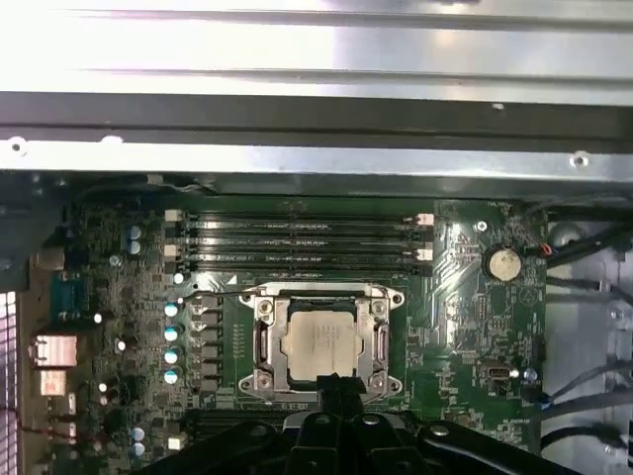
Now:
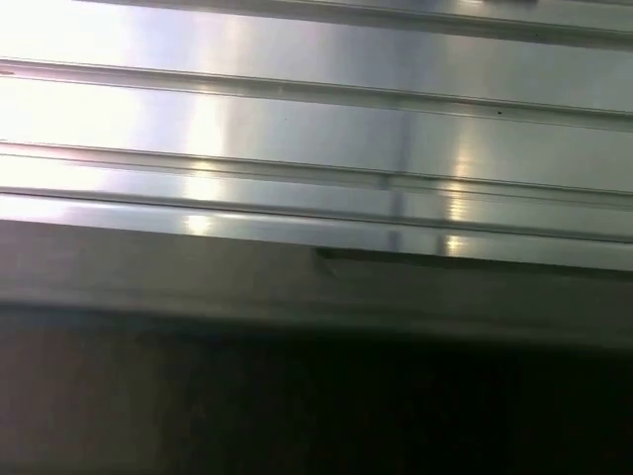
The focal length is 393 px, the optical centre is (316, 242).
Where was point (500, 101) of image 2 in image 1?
[458, 74]
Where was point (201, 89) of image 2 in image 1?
[241, 80]
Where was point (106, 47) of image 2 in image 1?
[172, 55]
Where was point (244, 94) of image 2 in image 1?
[273, 82]
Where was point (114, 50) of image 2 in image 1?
[178, 57]
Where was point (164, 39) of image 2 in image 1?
[214, 46]
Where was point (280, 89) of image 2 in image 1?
[299, 76]
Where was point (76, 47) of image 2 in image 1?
[151, 56]
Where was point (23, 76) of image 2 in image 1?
[113, 80]
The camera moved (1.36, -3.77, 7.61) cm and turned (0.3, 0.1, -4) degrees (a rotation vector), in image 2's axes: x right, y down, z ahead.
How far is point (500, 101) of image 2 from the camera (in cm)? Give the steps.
In image 1: (458, 74)
Lens distortion: small
Without the rotation = (458, 74) rotated by (-0.3, -0.1, 4) degrees = (468, 87)
Shift in x = 468 - 500 = -32 px
Pixels from centre = 468 - 316 = 152 px
Depth = (focal length × move right - pixels from centre × move ahead) / shift = (393 × 1.36 - 152 × 7.61) / (-32) = (534.48 - 1156.72) / (-32) = -622.24 / (-32) = 19.4 cm
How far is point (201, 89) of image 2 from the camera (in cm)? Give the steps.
In image 1: (241, 80)
Lens distortion: small
Without the rotation = (241, 80) rotated by (-0.3, -0.1, 4) degrees = (252, 78)
Shift in x = 252 - 201 = 51 px
Pixels from centre = 252 - 316 = -64 px
Depth = (focal length × move right - pixels from centre × move ahead) / shift = (393 × 1.36 - (-64) × 7.61) / 51 = (534.48 - (-487.04)) / 51 = 1021.52 / 51 = 20.0 cm
